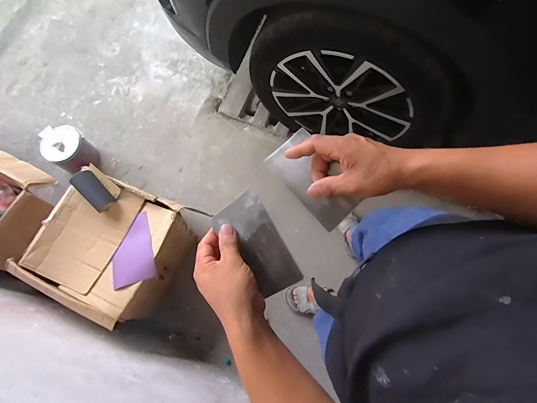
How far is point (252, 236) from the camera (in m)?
0.417
